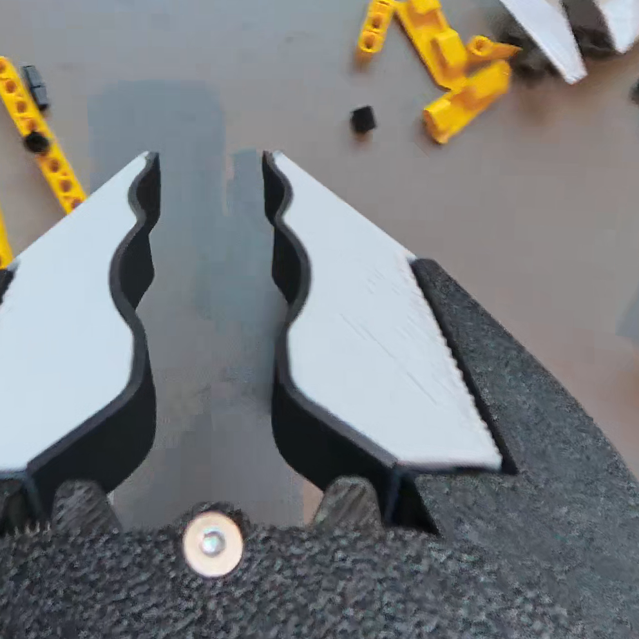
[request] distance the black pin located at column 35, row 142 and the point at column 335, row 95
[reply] 110 mm
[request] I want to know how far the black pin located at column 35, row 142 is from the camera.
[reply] 152 mm
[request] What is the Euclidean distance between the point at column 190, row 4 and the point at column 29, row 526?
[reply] 177 mm
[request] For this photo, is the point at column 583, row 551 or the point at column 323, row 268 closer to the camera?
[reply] the point at column 583, row 551
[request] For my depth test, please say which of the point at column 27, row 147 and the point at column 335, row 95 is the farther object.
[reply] the point at column 335, row 95
